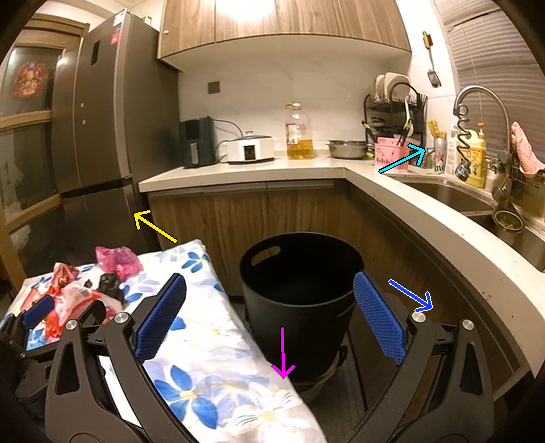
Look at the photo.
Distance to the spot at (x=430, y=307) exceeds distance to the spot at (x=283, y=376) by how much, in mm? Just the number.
55
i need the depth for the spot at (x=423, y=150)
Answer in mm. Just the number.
833
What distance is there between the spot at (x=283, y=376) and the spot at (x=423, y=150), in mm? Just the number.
1154
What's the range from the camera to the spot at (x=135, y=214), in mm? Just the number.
860
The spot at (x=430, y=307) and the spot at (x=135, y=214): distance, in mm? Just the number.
1145
